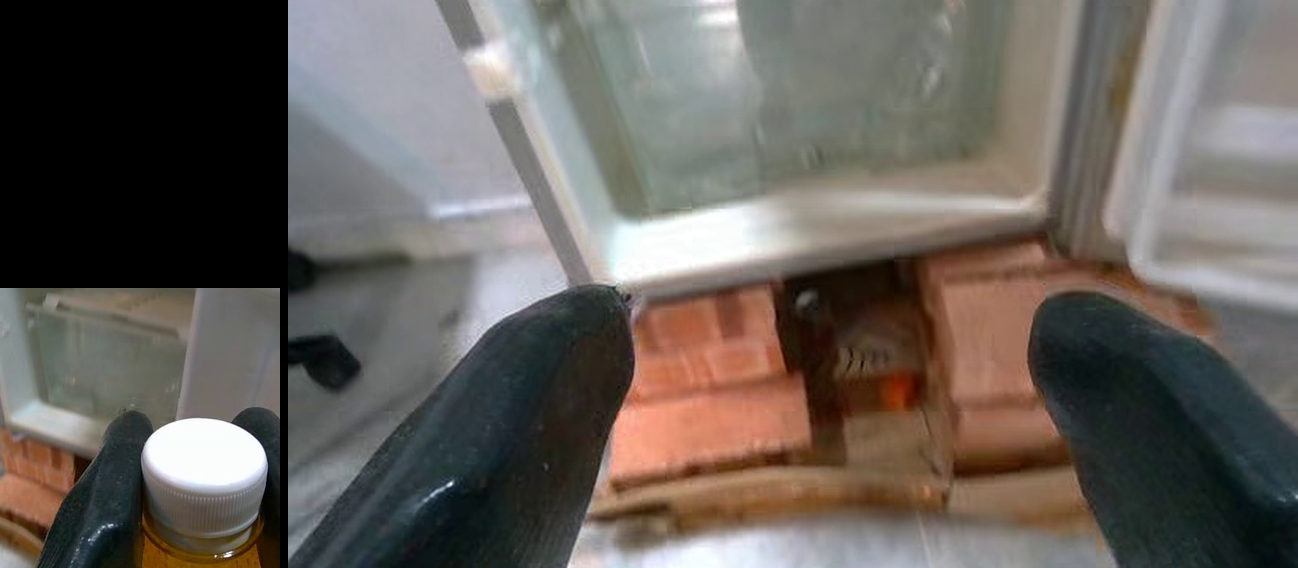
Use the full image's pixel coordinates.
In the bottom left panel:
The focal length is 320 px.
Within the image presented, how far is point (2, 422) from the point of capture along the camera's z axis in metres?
0.689

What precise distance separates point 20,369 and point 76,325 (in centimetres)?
15.5

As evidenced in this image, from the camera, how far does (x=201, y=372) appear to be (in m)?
0.295

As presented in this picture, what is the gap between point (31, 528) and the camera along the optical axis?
2.316ft

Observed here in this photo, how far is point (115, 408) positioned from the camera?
26.06 inches

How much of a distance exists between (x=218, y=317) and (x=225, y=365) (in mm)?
44

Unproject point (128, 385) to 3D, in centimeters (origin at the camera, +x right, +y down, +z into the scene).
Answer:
(-2.2, -8.3, 61.6)

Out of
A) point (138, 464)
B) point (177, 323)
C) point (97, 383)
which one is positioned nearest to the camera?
point (138, 464)

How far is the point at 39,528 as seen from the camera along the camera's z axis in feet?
2.296

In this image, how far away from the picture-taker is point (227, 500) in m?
0.059

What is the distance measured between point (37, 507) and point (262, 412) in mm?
709

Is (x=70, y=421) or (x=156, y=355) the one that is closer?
(x=156, y=355)

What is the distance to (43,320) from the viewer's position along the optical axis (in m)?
0.613

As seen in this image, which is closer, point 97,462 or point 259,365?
point 97,462

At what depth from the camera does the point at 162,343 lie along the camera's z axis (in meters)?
0.528

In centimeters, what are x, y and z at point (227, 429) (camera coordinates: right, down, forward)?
(2.1, 0.0, 7.3)

